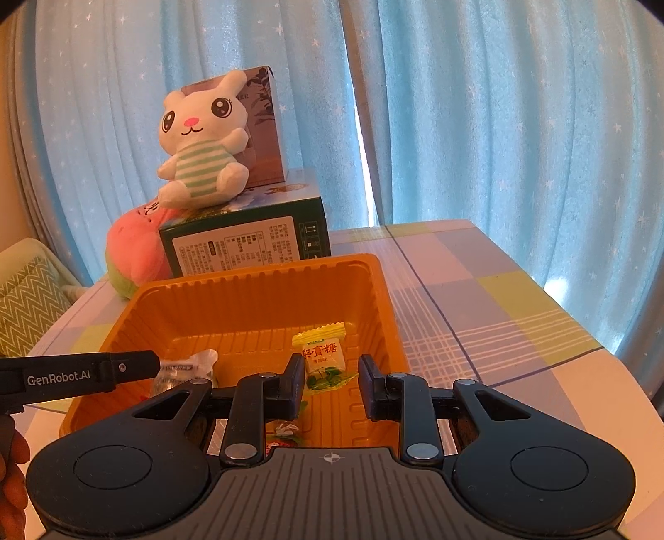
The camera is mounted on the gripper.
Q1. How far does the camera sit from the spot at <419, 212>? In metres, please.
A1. 0.661 metres

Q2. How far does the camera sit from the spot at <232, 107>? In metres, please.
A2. 0.327 metres

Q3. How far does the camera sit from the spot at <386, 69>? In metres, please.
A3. 0.490 metres

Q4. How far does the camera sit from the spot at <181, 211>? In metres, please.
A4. 0.369 metres

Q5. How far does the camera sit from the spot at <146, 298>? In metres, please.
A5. 0.312 metres

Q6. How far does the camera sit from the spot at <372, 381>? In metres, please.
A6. 0.103 metres

